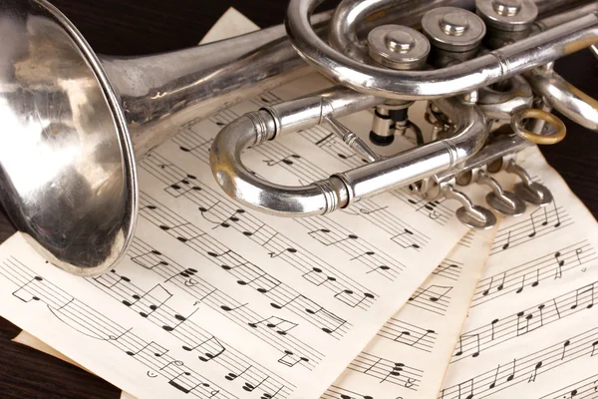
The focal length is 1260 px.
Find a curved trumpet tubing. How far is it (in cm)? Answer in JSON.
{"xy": [338, 182], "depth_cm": 53.5}
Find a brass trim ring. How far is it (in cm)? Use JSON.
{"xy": [536, 136], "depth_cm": 56.2}
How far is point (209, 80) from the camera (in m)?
0.570
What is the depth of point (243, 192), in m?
0.523
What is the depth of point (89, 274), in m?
0.549
